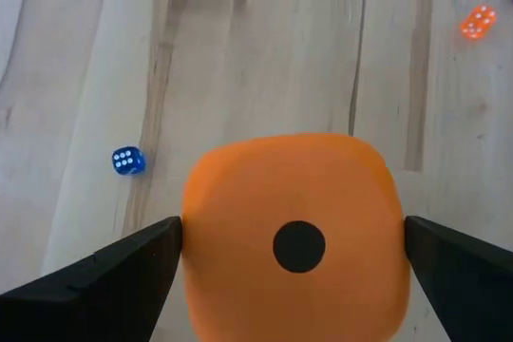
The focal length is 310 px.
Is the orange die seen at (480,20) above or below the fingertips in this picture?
Above.
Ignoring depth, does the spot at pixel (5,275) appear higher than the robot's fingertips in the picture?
No.
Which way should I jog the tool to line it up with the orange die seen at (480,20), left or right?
Right.
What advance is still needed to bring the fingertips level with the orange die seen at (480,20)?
Around 0.113m.
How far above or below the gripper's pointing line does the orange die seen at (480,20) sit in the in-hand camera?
0.080m up.
